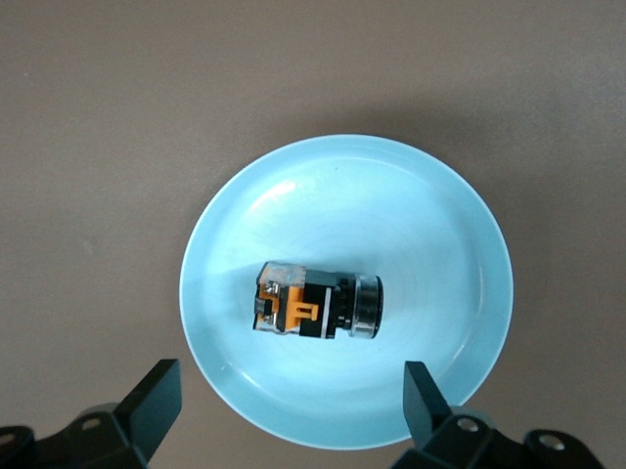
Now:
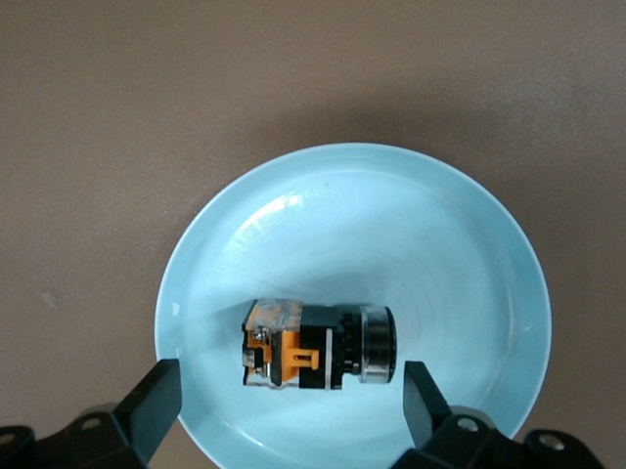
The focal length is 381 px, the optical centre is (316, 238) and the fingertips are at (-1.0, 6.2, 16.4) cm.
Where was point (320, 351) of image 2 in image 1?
[320, 306]
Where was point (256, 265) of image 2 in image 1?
[270, 232]
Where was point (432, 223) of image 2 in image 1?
[423, 210]
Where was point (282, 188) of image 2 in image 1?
[297, 168]
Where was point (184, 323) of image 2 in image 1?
[204, 277]
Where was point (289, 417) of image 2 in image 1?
[288, 362]
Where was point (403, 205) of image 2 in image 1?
[399, 192]
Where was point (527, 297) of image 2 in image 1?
[496, 282]
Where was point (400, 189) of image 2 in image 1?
[398, 178]
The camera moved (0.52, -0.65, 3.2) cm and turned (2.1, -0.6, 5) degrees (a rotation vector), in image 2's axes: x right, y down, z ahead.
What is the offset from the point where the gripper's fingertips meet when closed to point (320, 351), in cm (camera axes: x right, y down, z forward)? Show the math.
Match in image 1: (320, 306)
Lens distortion: small
Corrected for the turn = (320, 306) rotated by (-2.1, 0.6, -5) degrees = (331, 320)
Parallax in y = 320 - 351 = -31 px
Pixels from centre = 320 - 238 = 82 px
Depth = (focal length * move down - pixels from centre * move ahead) / parallax = (381 * (-0.65) - 82 * 3.2) / (-31) = (-247.65 - 262.4) / (-31) = -510.05 / (-31) = 16.5 cm
Right of the camera = (x - centre x) * depth / focal length = (320 - 316) * 16.5 / 381 = 0.2 cm
Down from the camera = (y - centre y) * depth / focal length = (351 - 238) * 16.5 / 381 = 4.9 cm
From the fingertips = (right, down, depth) - fingertips = (0.2, 4.9, 16.5) - (-1.0, 6.2, 16.4) = (1.2, -1.3, 0.1) cm
Would the fingertips close on that exact spot? maybe
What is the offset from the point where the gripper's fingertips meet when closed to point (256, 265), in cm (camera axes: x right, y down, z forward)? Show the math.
Match in image 1: (270, 232)
Lens distortion: small
Corrected for the turn = (270, 232) rotated by (-2.1, 0.6, -5) degrees = (274, 250)
Parallax in x = 274 - 256 = 18 px
Pixels from centre = 274 - 316 = -42 px
Depth = (focal length * move right - pixels from centre * move ahead) / parallax = (381 * 0.52 - (-42) * 3.2) / 18 = (198.12 - (-134.4)) / 18 = 332.52 / 18 = 18.5 cm
Right of the camera = (x - centre x) * depth / focal length = (256 - 316) * 18.5 / 381 = -2.9 cm
Down from the camera = (y - centre y) * depth / focal length = (265 - 238) * 18.5 / 381 = 1.3 cm
From the fingertips = (right, down, depth) - fingertips = (-2.9, 1.3, 18.5) - (-1.0, 6.2, 16.4) = (-1.9, -4.9, 2.1) cm
Would the fingertips close on that exact spot? no
